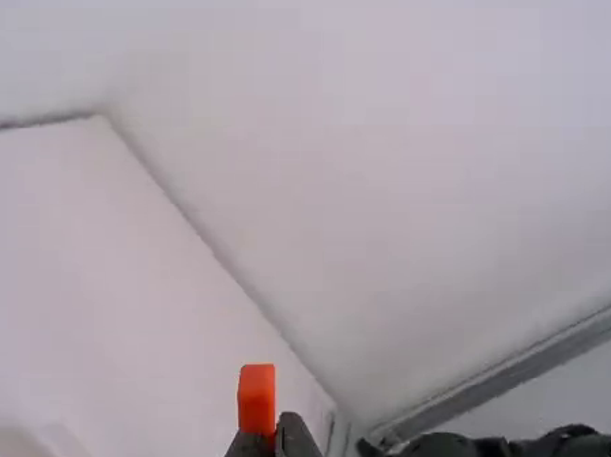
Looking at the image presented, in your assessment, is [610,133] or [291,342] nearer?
[610,133]

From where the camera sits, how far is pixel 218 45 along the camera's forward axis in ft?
2.910

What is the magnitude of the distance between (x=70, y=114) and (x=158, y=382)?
1.542ft

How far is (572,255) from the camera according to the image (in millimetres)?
891

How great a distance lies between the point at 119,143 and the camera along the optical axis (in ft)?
3.081

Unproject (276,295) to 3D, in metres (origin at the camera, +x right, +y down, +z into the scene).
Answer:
(-0.055, 0.127, 0.996)

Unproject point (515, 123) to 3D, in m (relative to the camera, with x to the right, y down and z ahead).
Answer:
(0.322, -0.162, 0.850)

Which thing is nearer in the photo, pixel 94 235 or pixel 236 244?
pixel 94 235

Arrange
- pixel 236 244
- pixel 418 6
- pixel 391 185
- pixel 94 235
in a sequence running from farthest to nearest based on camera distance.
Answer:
pixel 236 244
pixel 391 185
pixel 418 6
pixel 94 235

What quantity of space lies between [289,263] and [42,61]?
520mm

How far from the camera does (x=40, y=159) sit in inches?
28.43

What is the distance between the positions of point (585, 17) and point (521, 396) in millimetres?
615

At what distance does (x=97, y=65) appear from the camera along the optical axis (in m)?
0.767

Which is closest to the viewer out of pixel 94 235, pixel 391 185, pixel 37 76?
pixel 37 76

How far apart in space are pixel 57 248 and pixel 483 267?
2.200ft

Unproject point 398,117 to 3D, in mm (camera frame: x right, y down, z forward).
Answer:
(147, -177, 875)

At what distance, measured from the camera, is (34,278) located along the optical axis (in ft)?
1.906

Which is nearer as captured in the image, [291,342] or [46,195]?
[46,195]

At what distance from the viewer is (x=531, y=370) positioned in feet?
3.009

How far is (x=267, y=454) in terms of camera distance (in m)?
0.081

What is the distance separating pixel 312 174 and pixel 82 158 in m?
0.376

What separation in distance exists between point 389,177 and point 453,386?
0.403 metres

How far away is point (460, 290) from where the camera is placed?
3.070 ft
